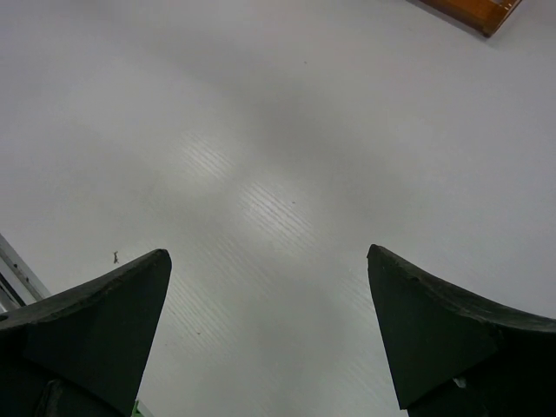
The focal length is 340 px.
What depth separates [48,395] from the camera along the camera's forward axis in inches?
2.83

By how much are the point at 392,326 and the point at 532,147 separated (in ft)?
0.963

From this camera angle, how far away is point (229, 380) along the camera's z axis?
11.68 inches

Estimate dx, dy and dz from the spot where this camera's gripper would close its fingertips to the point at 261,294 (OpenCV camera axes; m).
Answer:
(-0.012, 0.057, 0.163)

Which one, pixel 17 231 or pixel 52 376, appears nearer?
pixel 52 376

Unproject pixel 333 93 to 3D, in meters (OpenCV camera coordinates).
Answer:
(0.055, -0.122, 0.354)

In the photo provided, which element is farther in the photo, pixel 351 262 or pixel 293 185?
pixel 293 185

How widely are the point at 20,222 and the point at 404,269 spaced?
1.337 ft

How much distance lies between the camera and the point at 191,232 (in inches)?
13.22

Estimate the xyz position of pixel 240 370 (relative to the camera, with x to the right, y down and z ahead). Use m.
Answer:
(-0.034, 0.139, 0.298)

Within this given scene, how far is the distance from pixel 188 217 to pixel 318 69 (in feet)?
0.673

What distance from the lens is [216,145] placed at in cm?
35.6

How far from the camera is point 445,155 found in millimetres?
322

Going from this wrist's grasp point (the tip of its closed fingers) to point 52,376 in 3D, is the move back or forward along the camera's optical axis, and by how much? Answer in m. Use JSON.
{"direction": "back", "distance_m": 0.076}

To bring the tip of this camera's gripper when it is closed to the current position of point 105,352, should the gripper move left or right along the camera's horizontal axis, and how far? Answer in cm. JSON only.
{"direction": "left", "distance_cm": 4.3}

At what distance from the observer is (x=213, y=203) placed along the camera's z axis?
34.1cm

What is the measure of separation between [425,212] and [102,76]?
38.6 cm

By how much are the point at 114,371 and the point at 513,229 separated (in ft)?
1.059

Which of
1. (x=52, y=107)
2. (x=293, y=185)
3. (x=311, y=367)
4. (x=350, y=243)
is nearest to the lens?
(x=311, y=367)

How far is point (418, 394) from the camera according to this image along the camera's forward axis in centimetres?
9.6

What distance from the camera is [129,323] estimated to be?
109 millimetres

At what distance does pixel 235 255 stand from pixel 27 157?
27.2 centimetres

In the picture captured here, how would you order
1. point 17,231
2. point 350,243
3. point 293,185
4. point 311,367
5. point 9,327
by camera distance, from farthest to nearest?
1. point 17,231
2. point 293,185
3. point 350,243
4. point 311,367
5. point 9,327

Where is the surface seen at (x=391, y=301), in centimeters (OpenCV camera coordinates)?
(3.8, 3.1, 11.8)

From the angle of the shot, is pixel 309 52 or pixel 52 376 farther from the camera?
pixel 309 52

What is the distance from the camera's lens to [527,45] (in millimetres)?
339

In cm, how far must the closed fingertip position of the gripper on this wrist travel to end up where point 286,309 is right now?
17.1
